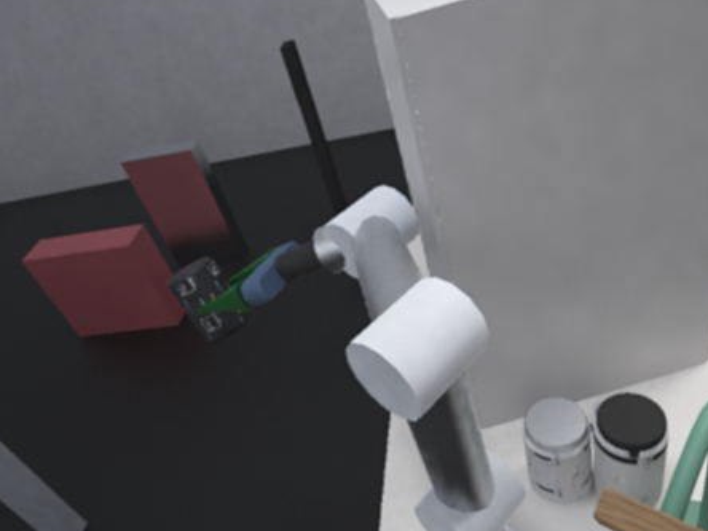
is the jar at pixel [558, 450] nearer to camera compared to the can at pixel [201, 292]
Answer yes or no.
Yes.
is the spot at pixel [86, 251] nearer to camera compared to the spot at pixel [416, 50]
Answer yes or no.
No.
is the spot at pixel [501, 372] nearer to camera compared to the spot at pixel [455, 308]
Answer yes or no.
No.
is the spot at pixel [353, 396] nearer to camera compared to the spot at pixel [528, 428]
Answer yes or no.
No.
